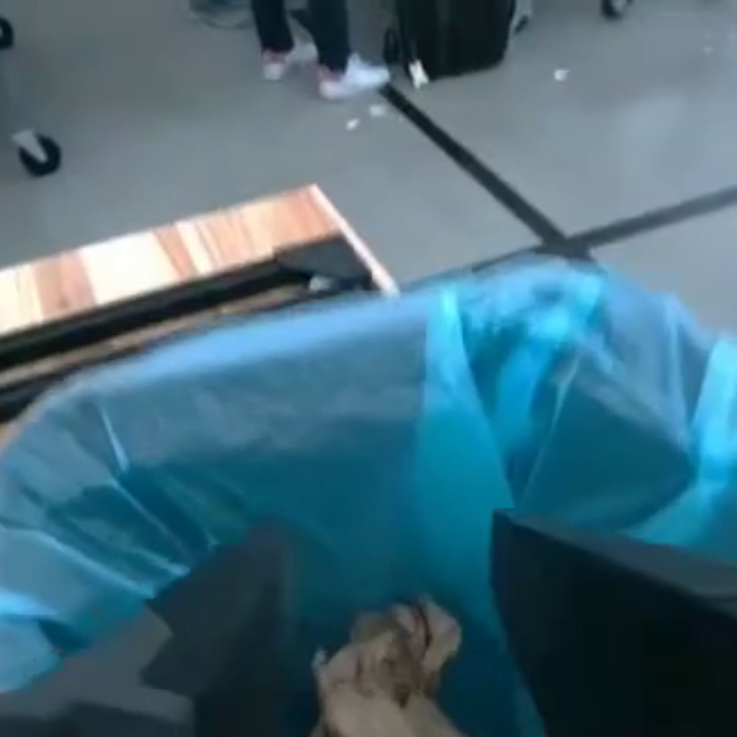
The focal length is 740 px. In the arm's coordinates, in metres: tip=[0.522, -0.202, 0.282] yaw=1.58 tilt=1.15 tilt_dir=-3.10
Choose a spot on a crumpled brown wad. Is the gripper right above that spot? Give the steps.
Crumpled brown wad: pixel (382, 704)
Where the gripper would land: below the picture
Offset right in the picture ≈ -0.002 m
Offset up in the picture ≈ 0.035 m
Picture right, in the arm's axes = (cos(yaw), sin(yaw)) = (cos(1.58), sin(1.58)) = (-0.009, 1.000)
Picture up, in the arm's axes = (-sin(yaw), cos(yaw)) = (-1.000, -0.009)
Move = offset right × picture right + offset up × picture up = -0.002 × (-0.009, 1.000) + 0.035 × (-1.000, -0.009) = (-0.035, -0.002) m
Goal = tip + move = (0.522, -0.202) + (-0.035, -0.002) = (0.487, -0.204) m
Distance to move = √((-0.035)² + (-0.002)²) = 0.035 m
Lined up (within 0.02 m)? 0.035 ≥ 0.02, so no
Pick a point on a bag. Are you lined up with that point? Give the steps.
Bag: pixel (270, 454)
Where the gripper would land: below the picture
Offset right in the picture ≈ -0.029 m
Offset up in the picture ≈ 0.072 m
Picture right, in the arm's axes = (cos(yaw), sin(yaw)) = (cos(1.58), sin(1.58)) = (-0.009, 1.000)
Picture up, in the arm's axes = (-sin(yaw), cos(yaw)) = (-1.000, -0.009)
Move = offset right × picture right + offset up × picture up = -0.029 × (-0.009, 1.000) + 0.072 × (-1.000, -0.009) = (-0.072, -0.030) m
Goal = tip + move = (0.522, -0.202) + (-0.072, -0.030) = (0.450, -0.232) m
Distance to move = √((-0.072)² + (-0.030)²) = 0.078 m
Lined up (within 0.02 m)? 0.078 ≥ 0.02, so no
